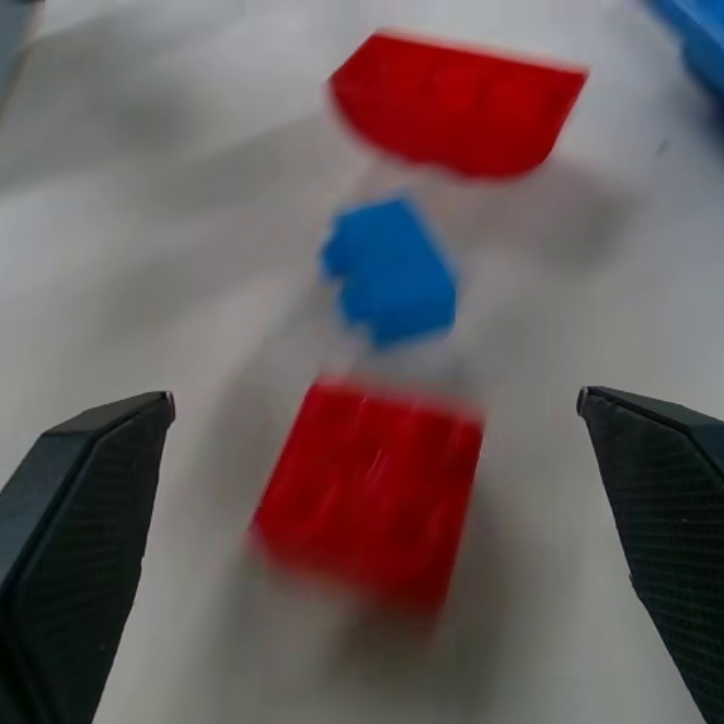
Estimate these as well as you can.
### I'm curious how long the small blue block at (394, 272) is. (in millimeters) Roughly is fine. Digits only.
33

### How broad is the red block at (364, 504) in millimeters? Roughly is fine. Digits only.
31

### Not the length, the width: how wide is the small blue block at (394, 272) in millimeters? Roughly is fine. Digits only.
23

### Give me the range from the camera to the red block at (364, 504). (in millimeters) Roughly is fine. Digits only.
94

### Find the distance between the small blue block at (394, 272) and the camera. (in millimeters) Roughly is fine. Digits only.
126

